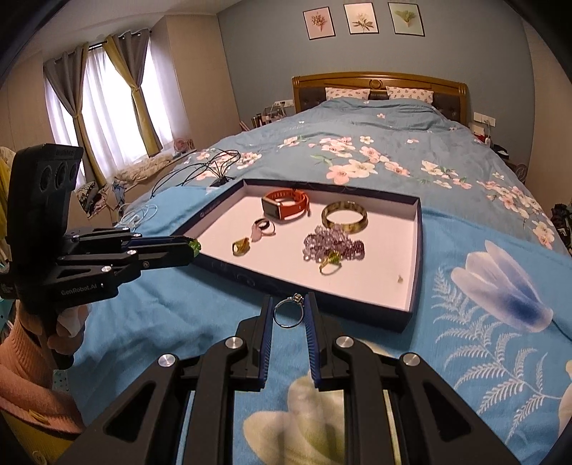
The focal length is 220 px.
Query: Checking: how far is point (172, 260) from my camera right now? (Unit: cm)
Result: 15 cm
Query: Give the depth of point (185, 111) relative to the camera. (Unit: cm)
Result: 193 cm
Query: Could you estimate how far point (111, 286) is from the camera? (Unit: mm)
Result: 99 mm
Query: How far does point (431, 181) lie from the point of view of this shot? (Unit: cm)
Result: 51 cm
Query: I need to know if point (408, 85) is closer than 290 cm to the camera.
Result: yes
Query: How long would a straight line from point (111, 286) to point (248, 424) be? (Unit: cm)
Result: 13 cm
